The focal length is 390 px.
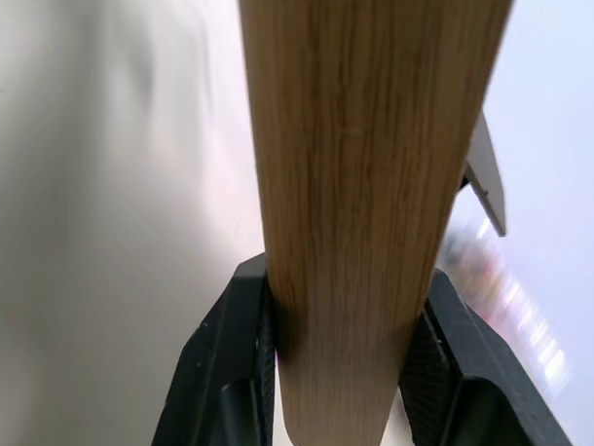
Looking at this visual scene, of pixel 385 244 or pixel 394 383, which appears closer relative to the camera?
pixel 385 244

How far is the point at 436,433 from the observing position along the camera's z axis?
64 millimetres

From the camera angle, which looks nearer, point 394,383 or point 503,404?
point 503,404

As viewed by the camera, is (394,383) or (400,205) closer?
(400,205)

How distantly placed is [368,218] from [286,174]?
0.53 inches

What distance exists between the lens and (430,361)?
64 mm

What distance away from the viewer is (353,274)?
2.41 inches

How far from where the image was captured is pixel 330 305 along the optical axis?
65 mm

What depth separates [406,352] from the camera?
73 mm

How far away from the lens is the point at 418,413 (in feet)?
0.23

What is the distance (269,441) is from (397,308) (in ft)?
0.11

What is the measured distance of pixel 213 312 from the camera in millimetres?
70

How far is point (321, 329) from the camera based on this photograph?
0.227 ft

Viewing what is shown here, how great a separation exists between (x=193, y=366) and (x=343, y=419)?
0.151 ft

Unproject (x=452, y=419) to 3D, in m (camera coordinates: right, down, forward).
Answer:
(0.025, 0.031, 0.061)

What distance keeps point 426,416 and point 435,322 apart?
1.7 cm

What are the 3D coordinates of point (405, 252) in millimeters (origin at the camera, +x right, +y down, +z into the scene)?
(17, 5, 59)

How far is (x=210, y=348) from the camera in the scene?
6.3cm

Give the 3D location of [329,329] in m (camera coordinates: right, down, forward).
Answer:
(0.006, 0.019, 0.069)

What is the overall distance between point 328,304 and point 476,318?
2.6 centimetres

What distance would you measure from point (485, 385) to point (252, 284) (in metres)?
0.04
